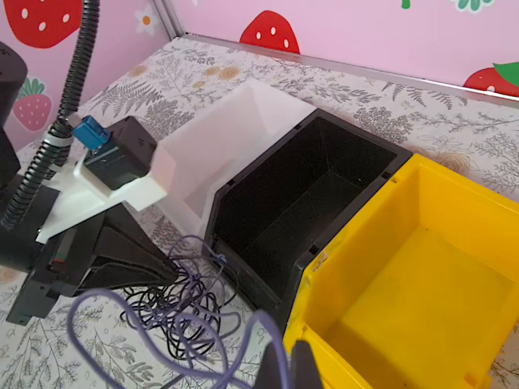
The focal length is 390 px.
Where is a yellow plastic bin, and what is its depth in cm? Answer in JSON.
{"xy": [429, 274], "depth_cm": 34.3}
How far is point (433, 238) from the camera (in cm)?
36.7
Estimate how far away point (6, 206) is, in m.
0.241
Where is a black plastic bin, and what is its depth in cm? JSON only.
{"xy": [301, 190], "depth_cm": 43.7}
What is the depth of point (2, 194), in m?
0.241
